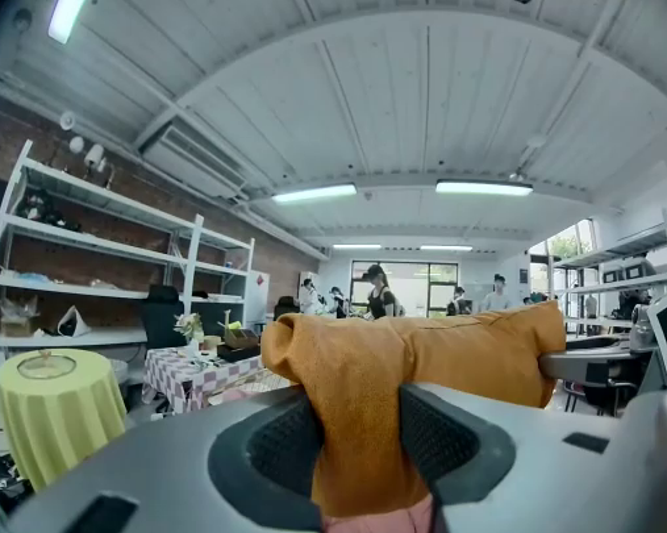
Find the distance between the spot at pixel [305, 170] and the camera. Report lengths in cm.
approximately 268 centimeters
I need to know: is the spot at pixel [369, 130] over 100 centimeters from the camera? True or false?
true
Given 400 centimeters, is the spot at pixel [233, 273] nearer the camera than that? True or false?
true
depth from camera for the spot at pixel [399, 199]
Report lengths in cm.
approximately 317 centimeters
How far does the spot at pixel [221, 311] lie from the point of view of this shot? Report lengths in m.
approximately 2.64 meters
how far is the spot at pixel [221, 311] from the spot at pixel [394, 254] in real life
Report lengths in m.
approximately 4.03 meters
